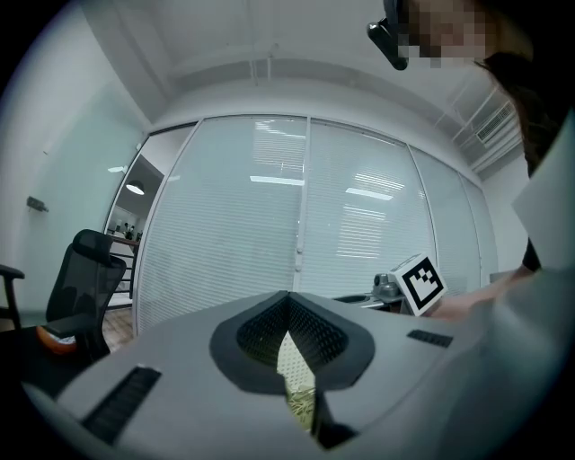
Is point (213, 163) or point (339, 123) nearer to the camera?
point (213, 163)

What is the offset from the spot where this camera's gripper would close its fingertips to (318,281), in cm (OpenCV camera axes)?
(15.7, 23.7, 57.7)

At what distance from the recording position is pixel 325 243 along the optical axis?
74.7 cm

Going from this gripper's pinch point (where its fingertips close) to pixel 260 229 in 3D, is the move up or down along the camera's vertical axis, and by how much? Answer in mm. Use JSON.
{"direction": "up", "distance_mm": 42}

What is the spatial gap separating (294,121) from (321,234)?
1.048 metres

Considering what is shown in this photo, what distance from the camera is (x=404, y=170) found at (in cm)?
94.5

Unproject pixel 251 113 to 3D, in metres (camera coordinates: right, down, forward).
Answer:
(-0.349, -1.093, 1.050)

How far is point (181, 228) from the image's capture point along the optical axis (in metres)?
0.752

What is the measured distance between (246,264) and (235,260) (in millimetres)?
67

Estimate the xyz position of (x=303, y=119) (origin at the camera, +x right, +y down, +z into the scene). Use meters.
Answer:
(0.143, -0.994, 1.053)

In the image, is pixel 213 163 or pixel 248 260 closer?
pixel 248 260

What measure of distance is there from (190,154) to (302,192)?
3.318 feet

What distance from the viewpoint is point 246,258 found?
28.10 inches

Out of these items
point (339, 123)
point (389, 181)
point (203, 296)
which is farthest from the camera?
point (339, 123)

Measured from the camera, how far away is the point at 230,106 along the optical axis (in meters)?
1.097

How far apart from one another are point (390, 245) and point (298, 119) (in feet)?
4.201

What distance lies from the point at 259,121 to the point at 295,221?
1.015m

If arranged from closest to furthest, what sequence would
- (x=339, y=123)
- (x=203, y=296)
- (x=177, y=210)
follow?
(x=203, y=296), (x=177, y=210), (x=339, y=123)

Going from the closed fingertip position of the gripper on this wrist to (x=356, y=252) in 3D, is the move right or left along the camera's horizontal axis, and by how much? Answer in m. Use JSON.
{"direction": "right", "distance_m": 0.392}

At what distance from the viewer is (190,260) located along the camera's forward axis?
0.702m

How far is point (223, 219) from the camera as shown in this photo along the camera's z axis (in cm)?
77.4

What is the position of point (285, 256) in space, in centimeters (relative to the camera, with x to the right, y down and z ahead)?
(-1.3, 15.6, 71.9)

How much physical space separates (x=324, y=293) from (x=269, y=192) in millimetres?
670

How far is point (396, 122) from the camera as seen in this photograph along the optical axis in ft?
3.804

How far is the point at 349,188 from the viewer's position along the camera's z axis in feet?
2.811

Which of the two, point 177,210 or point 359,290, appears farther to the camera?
point 177,210

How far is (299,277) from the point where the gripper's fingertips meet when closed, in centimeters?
61.1
